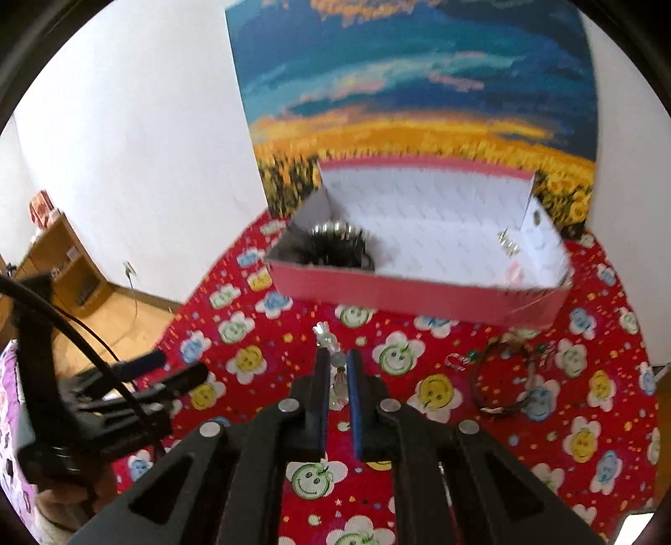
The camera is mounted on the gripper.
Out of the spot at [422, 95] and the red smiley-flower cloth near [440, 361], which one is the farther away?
The spot at [422, 95].
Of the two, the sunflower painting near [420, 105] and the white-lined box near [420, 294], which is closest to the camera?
The white-lined box is in front.
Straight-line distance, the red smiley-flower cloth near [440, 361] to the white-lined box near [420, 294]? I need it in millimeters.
It comes to 55 millimeters.
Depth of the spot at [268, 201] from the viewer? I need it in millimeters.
That's 390 millimeters.
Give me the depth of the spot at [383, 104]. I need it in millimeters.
That's 242 millimeters.
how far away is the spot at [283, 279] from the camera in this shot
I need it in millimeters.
The spot at [283, 279] sits about 241 millimeters away.
